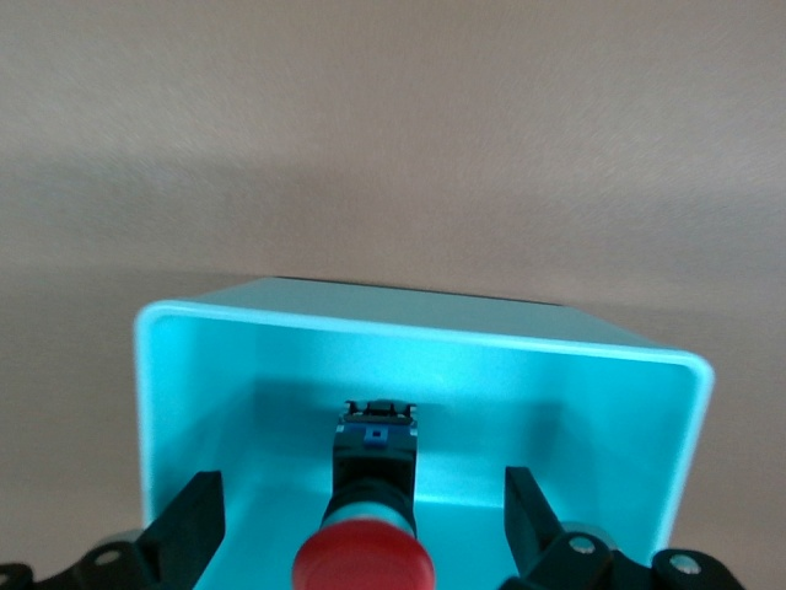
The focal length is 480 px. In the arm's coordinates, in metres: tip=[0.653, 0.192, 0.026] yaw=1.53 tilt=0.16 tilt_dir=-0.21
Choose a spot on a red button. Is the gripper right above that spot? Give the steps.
Red button: pixel (365, 559)
Where the gripper would land: (374, 429)
Error right in the image ≈ 0.004 m
Error up in the image ≈ 0.008 m (measured in the arm's xy plane; from this camera angle, the point appears below the landing spot)
Image right, in the arm's axes = (cos(yaw), sin(yaw)) = (cos(1.53), sin(1.53)) = (0.041, 0.999)
Image up, in the arm's axes = (-sin(yaw), cos(yaw)) = (-0.999, 0.041)
Move = error right · image right + error up · image up = 0.004 · (0.041, 0.999) + 0.008 · (-0.999, 0.041) = (-0.008, 0.004) m
Goal = tip + move = (0.653, 0.192) + (-0.008, 0.004) = (0.645, 0.196) m
Length of the move = √((-0.008)² + 0.004²) = 0.009 m
Lined up (within 0.02 m)? 0.009 < 0.02, so yes
